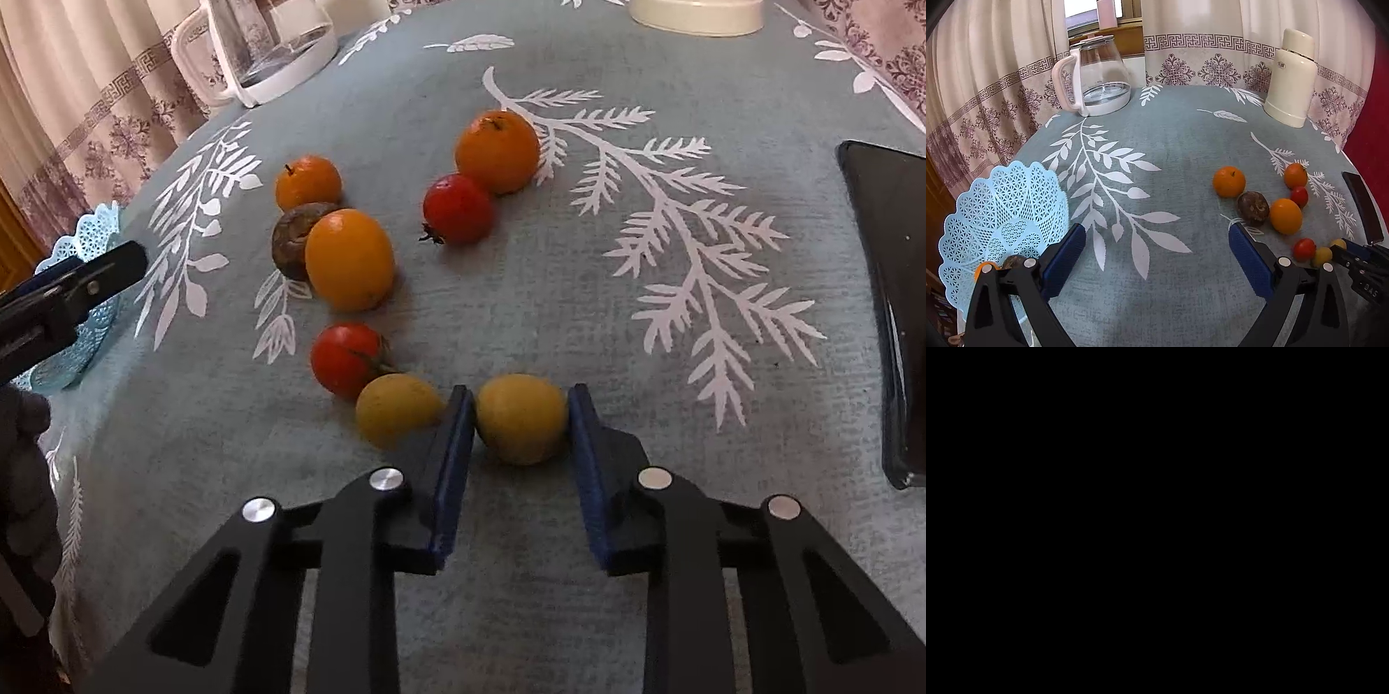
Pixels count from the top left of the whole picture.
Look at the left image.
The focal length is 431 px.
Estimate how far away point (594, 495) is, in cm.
7.6
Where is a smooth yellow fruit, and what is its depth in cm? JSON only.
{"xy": [521, 418], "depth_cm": 10.9}
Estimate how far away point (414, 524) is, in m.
0.07
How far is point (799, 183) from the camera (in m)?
0.16
